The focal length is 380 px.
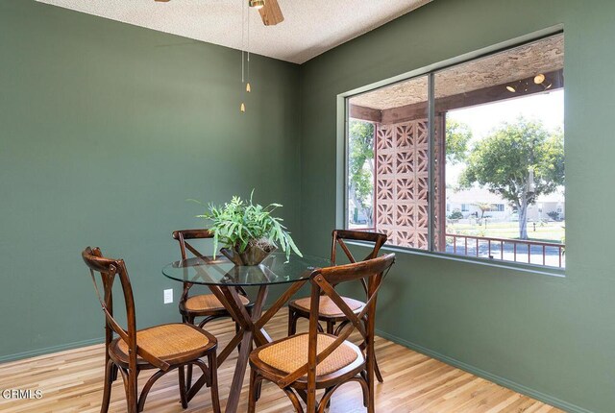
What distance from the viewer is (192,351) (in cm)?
176

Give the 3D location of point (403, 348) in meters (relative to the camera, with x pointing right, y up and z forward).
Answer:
(0.75, -1.11, 2.97)

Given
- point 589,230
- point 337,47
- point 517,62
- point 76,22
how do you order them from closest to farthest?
point 589,230, point 517,62, point 76,22, point 337,47

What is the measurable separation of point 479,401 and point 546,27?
7.19 feet

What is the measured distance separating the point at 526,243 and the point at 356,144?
181 cm

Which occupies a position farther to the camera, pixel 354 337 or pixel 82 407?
pixel 354 337

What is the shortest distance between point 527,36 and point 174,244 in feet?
9.99

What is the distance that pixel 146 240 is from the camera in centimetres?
325

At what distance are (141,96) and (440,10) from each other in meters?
2.47

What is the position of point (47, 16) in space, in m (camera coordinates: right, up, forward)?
(-1.95, 1.42, 2.85)

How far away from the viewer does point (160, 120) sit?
3.33m

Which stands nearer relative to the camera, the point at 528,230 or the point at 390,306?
the point at 528,230

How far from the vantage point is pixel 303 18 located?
3.04 metres

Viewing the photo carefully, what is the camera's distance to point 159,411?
2090mm

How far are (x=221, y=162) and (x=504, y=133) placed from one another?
7.90 feet

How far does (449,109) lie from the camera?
9.30ft

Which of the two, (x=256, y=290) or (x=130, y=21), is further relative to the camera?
(x=256, y=290)

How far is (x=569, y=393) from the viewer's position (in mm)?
2092

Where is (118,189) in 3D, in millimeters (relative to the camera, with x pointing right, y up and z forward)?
(-1556, 139, 3133)

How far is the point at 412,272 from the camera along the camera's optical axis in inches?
116

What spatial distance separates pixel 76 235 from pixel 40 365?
94cm

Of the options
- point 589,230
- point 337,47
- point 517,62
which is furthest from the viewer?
point 337,47

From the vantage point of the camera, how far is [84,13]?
2.97 metres
